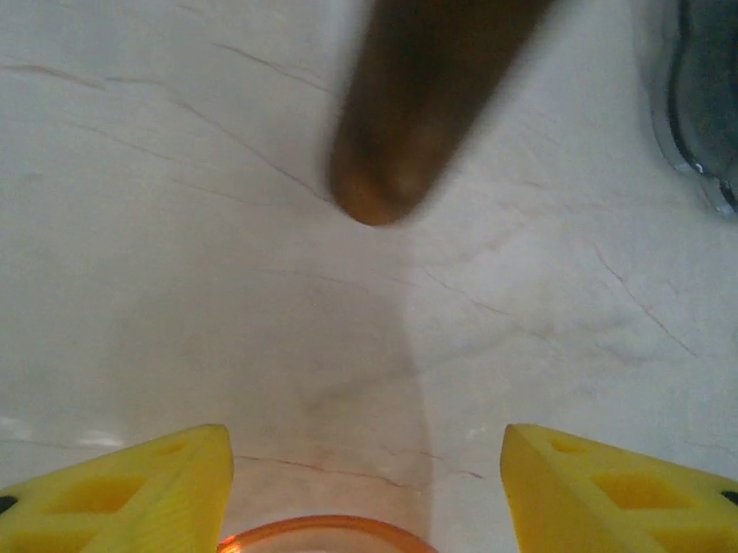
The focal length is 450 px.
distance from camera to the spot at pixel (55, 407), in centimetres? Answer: around 10.2 centimetres
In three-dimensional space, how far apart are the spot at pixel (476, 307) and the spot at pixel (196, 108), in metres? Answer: around 0.088 metres
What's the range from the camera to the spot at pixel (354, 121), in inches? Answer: around 2.5 inches
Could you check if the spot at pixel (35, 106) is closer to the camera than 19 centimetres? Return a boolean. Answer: true
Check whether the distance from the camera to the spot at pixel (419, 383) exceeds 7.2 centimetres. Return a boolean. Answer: true
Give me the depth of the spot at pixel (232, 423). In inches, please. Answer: around 4.5 inches
